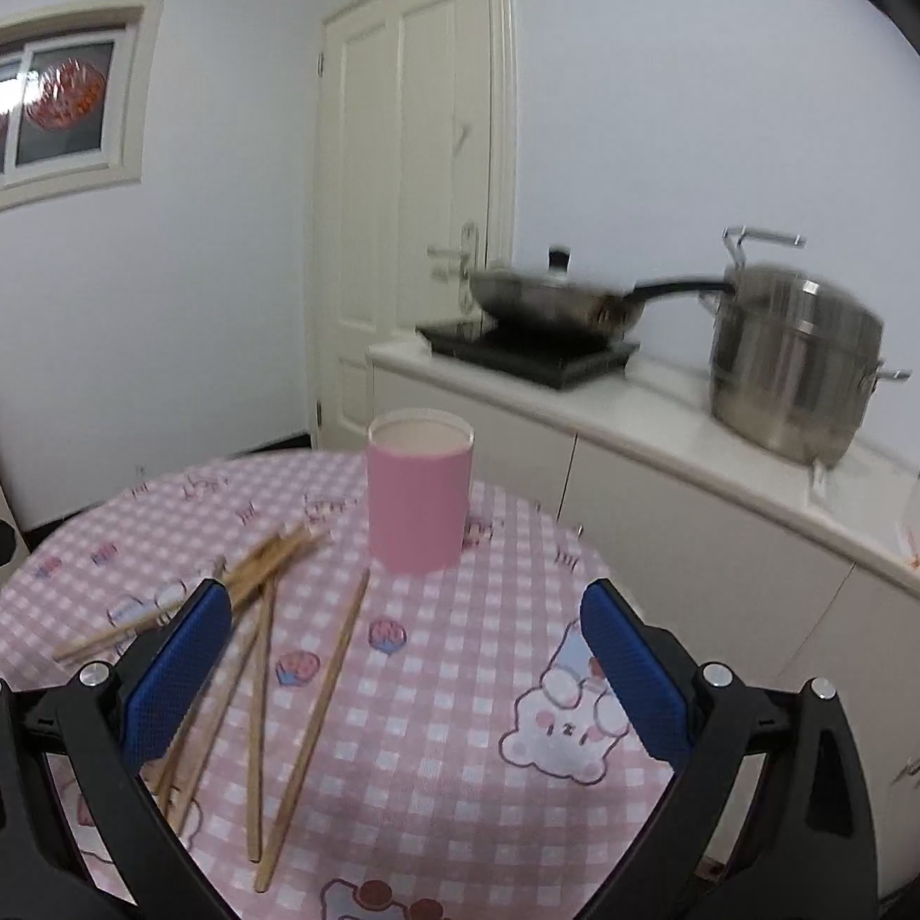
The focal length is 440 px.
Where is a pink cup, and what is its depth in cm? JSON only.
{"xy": [417, 495], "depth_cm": 31.2}
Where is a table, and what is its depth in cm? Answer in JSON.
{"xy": [477, 743], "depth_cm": 21.3}
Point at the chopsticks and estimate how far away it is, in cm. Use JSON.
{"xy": [265, 637], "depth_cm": 28.0}
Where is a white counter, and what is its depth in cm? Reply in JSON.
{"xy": [689, 453], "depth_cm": 41.6}
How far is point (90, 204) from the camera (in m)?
1.008
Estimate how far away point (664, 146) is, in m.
0.605
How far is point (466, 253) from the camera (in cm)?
108.5
